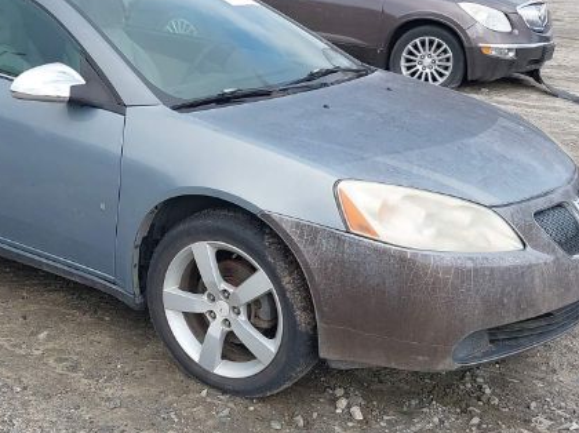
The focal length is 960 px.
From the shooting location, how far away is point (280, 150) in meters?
3.46

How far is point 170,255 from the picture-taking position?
361 cm

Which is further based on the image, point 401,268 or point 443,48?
point 443,48

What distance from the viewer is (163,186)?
356 centimetres

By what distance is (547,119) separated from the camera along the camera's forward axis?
9.35m

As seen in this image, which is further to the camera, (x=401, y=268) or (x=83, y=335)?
(x=83, y=335)

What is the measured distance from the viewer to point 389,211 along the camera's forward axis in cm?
331

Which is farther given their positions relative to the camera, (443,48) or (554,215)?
(443,48)

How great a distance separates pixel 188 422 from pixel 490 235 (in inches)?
49.3

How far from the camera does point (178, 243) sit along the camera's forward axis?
3568 mm

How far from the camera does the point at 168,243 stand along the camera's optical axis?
11.8 feet

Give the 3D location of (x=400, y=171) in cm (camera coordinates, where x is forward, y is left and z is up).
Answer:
(345, -39, 16)

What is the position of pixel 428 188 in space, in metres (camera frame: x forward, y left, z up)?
(3.40, -0.47, 0.10)

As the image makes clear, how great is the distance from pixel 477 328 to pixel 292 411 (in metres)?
0.76

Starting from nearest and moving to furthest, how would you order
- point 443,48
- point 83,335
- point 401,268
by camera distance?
point 401,268
point 83,335
point 443,48

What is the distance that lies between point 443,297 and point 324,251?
1.36 feet

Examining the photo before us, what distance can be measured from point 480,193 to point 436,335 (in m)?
0.53

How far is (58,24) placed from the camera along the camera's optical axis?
4.00m

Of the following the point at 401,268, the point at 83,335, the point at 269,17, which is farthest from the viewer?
the point at 269,17

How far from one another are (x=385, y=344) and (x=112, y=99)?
1420mm

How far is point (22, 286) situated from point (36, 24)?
1.32 metres

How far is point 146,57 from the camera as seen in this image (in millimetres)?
3982

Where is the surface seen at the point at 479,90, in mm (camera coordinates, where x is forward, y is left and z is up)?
(10575, -2017, 1359)
